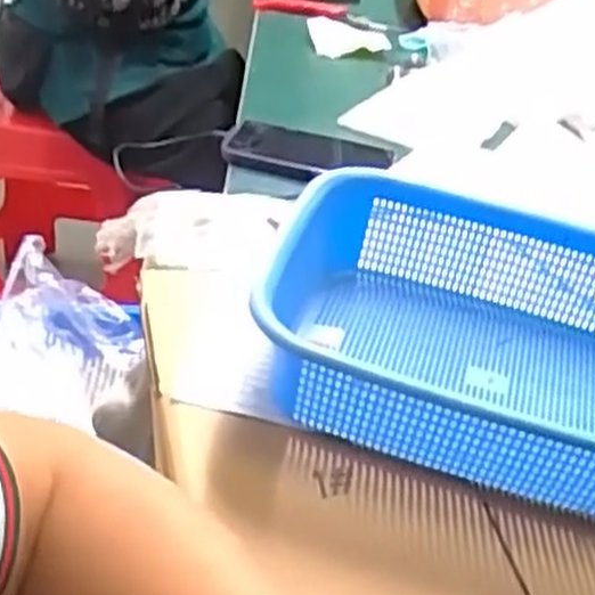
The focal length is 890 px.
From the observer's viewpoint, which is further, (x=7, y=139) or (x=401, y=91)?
(x=7, y=139)

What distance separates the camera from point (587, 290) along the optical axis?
1.983 feet

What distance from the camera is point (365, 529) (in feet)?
1.46

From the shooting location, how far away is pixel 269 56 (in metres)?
1.12

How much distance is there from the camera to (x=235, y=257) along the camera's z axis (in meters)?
0.74

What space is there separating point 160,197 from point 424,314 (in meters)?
0.25

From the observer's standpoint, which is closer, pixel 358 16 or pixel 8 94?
pixel 358 16

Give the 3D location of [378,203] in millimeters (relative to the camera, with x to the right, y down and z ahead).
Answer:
(54, -62, 600)

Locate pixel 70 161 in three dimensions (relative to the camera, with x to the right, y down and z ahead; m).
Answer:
(-0.384, -0.227, 1.544)

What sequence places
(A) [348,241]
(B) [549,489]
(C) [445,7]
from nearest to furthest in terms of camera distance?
(B) [549,489] → (A) [348,241] → (C) [445,7]

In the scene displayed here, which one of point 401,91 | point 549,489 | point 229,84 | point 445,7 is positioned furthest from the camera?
point 229,84

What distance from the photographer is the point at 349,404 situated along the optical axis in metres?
0.47

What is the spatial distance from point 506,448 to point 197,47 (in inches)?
48.39

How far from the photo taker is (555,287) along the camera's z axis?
2.008 ft

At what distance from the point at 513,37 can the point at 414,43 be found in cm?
12.4

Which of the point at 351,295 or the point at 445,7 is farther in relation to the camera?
the point at 445,7

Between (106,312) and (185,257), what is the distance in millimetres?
506

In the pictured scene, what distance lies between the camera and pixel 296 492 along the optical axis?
470 mm

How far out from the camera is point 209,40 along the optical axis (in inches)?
61.37

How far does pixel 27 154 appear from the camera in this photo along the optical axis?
1.55 meters

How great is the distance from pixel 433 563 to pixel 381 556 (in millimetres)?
27

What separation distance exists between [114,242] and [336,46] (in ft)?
1.64

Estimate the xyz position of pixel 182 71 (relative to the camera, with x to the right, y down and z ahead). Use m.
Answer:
(-0.184, -0.361, 1.484)
